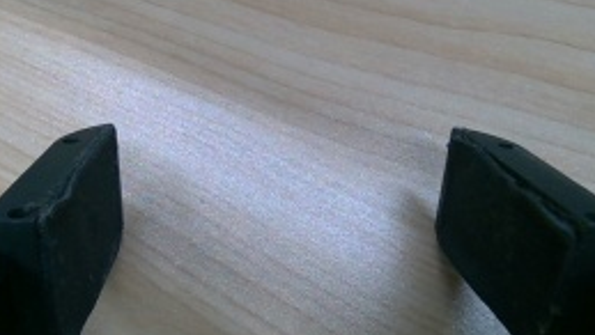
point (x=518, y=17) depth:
14.0 centimeters.
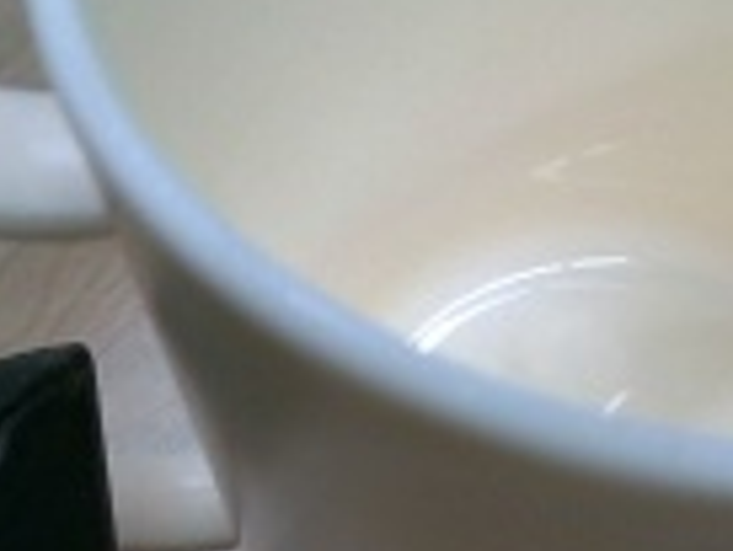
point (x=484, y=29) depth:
10.7 centimeters.
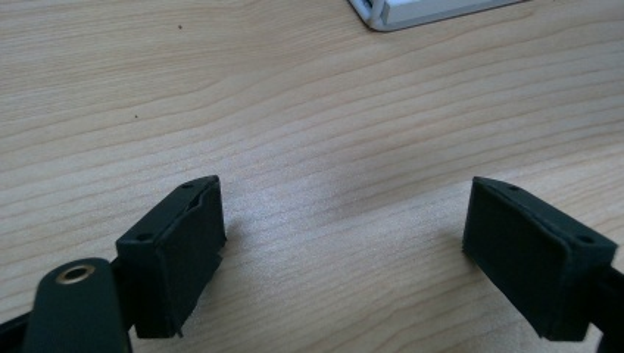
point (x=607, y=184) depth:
11.3 centimeters.
